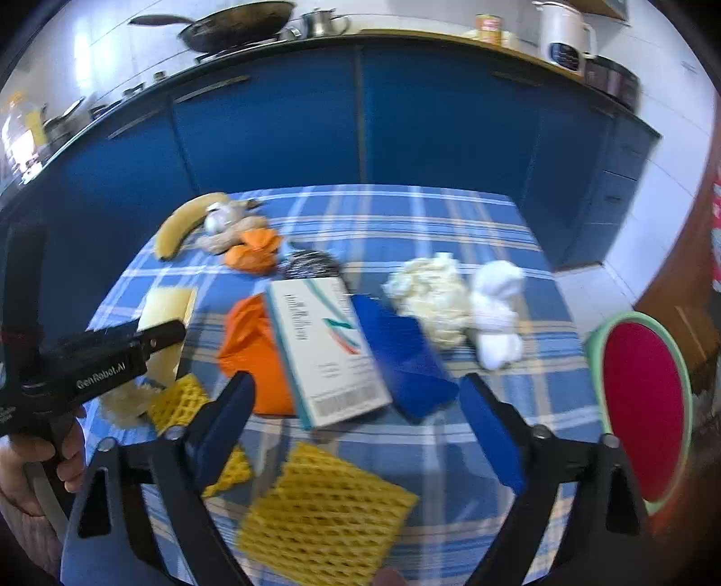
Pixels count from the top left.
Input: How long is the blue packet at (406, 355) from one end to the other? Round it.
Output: Probably 9cm.
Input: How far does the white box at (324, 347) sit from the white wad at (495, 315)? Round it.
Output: Somewhere around 12cm.
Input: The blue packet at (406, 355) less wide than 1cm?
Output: no
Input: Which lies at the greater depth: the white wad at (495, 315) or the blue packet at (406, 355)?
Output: The white wad is more distant.
